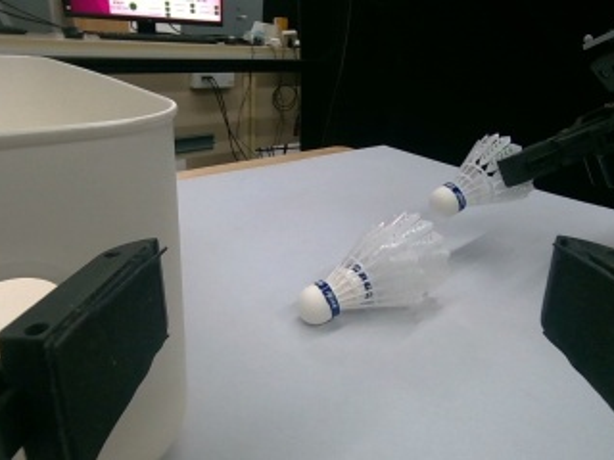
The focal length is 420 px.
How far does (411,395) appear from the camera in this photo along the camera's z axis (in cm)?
22.4

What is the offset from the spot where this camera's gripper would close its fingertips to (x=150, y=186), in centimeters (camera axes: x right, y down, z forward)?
(-5.8, -2.0, 1.3)

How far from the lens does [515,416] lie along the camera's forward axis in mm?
214

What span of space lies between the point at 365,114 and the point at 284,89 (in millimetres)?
405

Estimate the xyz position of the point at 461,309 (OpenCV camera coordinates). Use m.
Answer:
(0.112, 0.058, 0.300)

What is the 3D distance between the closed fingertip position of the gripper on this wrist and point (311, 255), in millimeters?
249

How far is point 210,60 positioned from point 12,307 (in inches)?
43.44

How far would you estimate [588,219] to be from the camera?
471mm

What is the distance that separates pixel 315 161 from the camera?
627 millimetres

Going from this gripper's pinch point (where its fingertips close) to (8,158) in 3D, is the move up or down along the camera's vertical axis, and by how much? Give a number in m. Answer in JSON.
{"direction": "up", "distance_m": 0.024}

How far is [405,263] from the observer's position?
0.896 feet

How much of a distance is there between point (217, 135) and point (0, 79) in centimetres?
145.6

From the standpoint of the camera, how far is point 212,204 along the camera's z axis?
45.4 centimetres

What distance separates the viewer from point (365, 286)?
0.272m

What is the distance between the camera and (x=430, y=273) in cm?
28.3

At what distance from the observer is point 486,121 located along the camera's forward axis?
4.251 feet

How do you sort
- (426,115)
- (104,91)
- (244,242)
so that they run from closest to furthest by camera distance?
(104,91), (244,242), (426,115)

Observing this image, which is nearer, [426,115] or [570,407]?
[570,407]

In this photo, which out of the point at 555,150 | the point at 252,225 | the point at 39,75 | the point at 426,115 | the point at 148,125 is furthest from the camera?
the point at 426,115

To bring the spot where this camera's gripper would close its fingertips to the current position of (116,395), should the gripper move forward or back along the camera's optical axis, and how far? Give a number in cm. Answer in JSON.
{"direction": "back", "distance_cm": 4.3}

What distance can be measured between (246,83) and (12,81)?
1.491 m

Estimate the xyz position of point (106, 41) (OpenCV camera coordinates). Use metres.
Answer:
(-0.646, -0.609, 1.334)

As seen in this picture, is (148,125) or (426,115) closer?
(148,125)

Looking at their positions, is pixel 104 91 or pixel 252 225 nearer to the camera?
pixel 104 91

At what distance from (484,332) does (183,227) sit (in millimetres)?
275

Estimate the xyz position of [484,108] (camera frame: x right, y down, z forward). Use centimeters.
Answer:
(55.3, -38.0, 129.0)

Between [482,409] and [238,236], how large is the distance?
0.247 m
